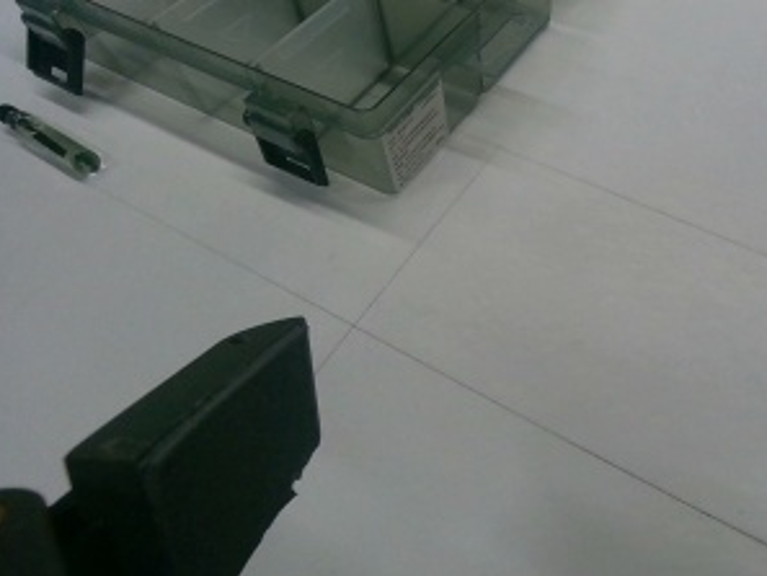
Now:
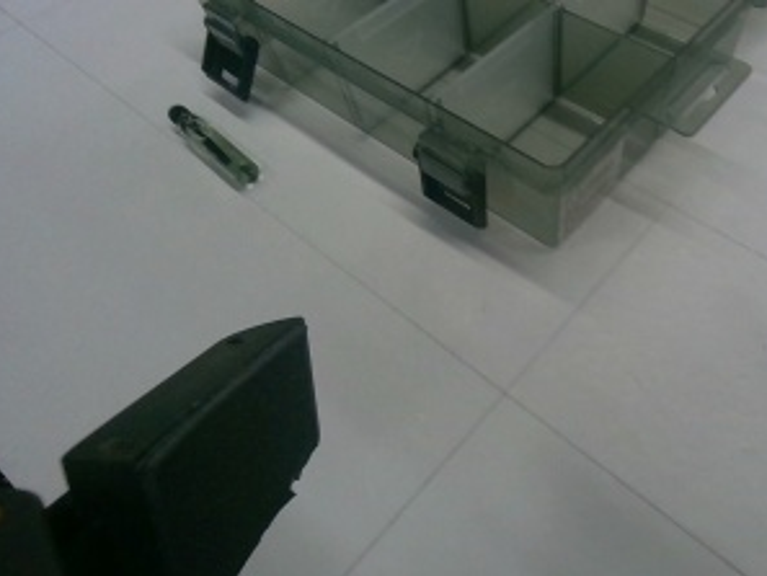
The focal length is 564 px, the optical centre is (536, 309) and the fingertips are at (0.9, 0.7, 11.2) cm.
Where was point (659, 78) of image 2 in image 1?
[467, 29]
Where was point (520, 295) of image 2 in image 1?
[364, 241]
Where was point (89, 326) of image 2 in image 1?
out of view
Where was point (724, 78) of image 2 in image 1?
[528, 26]
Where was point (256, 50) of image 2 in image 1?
[83, 43]
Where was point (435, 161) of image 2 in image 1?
[263, 124]
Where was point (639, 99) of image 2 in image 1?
[447, 48]
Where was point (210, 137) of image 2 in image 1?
[41, 130]
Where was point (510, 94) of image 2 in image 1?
[338, 61]
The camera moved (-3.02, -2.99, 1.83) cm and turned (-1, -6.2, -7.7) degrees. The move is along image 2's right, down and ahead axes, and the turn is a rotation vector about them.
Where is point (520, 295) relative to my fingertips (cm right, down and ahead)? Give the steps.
In image 1: (364, 241)
Lens distortion: small
Without the rotation = (364, 241) rotated by (1, 6.2, 7.7) degrees = (439, 215)
Shift in x = 439 - 520 = -81 px
Pixels from centre = 439 - 536 = -97 px
Depth = (focal length * move right - pixels from centre * move ahead) / shift = (564 * (-3.02) - (-97) * 1.83) / (-81) = (-1703.28 - (-177.51)) / (-81) = -1525.77 / (-81) = 18.8 cm
Right of the camera = (x - centre x) * depth / focal length = (520 - 536) * 18.8 / 564 = -0.5 cm
Down from the camera = (y - centre y) * depth / focal length = (295 - 309) * 18.8 / 564 = -0.5 cm
From the fingertips = (right, down, depth) - fingertips = (-0.5, -0.5, 18.8) - (0.9, 0.7, 11.2) = (-1.4, -1.2, 7.6) cm
Between the fingers? no
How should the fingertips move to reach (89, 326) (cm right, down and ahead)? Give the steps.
In image 1: out of view, so can't triangulate
Estimated depth ≈ 18.6 cm
Right of the camera ≈ -14.9 cm
Down from the camera ≈ 0.6 cm
From the fingertips = (right, down, depth) - fingertips = (-14.9, 0.6, 18.6) - (0.9, 0.7, 11.2) = (-15.8, -0.1, 7.4) cm
Between the fingers? no
